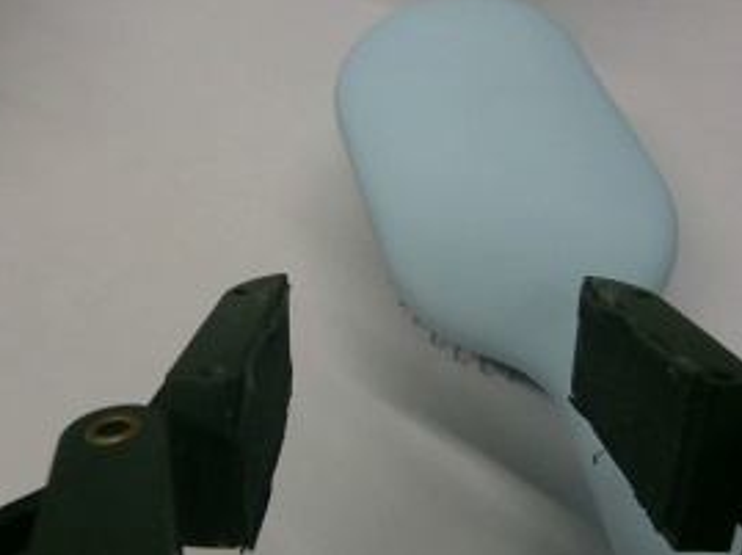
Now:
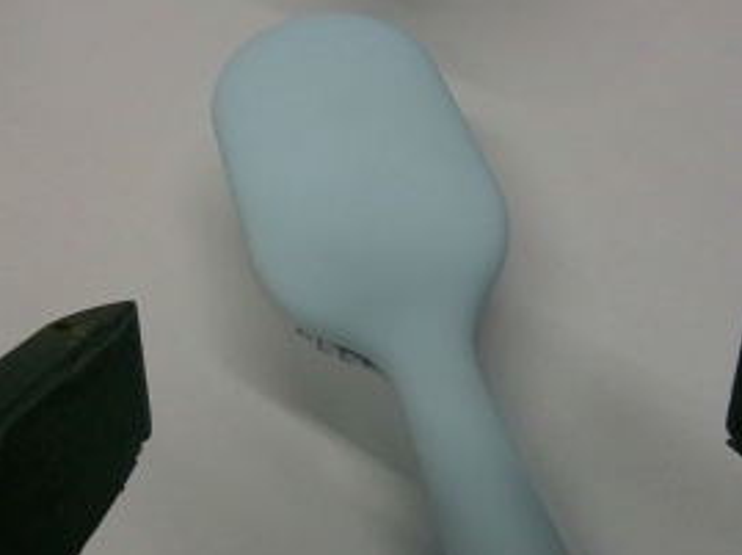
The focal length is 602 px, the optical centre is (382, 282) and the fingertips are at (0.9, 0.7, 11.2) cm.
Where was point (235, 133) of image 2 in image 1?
[364, 126]
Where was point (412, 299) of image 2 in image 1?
[572, 304]
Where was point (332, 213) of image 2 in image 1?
[475, 209]
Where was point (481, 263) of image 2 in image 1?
[650, 262]
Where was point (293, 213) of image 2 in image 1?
[432, 210]
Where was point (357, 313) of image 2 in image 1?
[505, 317]
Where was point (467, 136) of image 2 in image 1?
[621, 120]
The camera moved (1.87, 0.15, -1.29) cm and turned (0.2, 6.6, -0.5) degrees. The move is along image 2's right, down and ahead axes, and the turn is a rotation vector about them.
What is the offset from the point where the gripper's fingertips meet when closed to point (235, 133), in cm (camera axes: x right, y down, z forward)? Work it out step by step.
In image 1: (364, 126)
Lens distortion: small
Corrected for the turn = (364, 126) rotated by (-0.2, -6.6, 0.5) degrees = (295, 126)
Parallax in x = 295 − 235 = 60 px
Pixels from centre = 295 − 382 = -87 px
Depth = (focal length × move right − pixels from centre × move ahead) ÷ parallax = (602 × 1.87 − (-87) × (-1.29)) ÷ 60 = (1125.74 − 112.23) ÷ 60 = 1013.51 ÷ 60 = 16.9 cm
Right of the camera = (x − centre x) × depth ÷ focal length = (235 − 382) × 16.9 ÷ 602 = -4.1 cm
Down from the camera = (y − centre y) × depth ÷ focal length = (133 − 282) × 16.9 ÷ 602 = -4.2 cm
From the fingertips = (right, down, depth) − fingertips = (-4.1, -4.2, 16.9) − (0.9, 0.7, 11.2) = (-5.0, -4.9, 5.7) cm
Between the fingers? no
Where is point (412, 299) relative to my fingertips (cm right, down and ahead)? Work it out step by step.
In image 1: (572, 304)
Lens distortion: small
Corrected for the turn = (572, 304) rotated by (-0.2, -6.6, 0.5) degrees = (498, 307)
Parallax in x = 498 − 412 = 86 px
Pixels from centre = 498 − 382 = 116 px
Depth = (focal length × move right − pixels from centre × move ahead) ÷ parallax = (602 × 1.87 − 116 × (-1.29)) ÷ 86 = (1125.74 − (-149.64)) ÷ 86 = 1275.38 ÷ 86 = 14.8 cm
Right of the camera = (x − centre x) × depth ÷ focal length = (412 − 382) × 14.8 ÷ 602 = 0.7 cm
Down from the camera = (y − centre y) × depth ÷ focal length = (299 − 282) × 14.8 ÷ 602 = 0.4 cm
From the fingertips = (right, down, depth) − fingertips = (0.7, 0.4, 14.8) − (0.9, 0.7, 11.2) = (-0.2, -0.3, 3.6) cm
Between the fingers? no
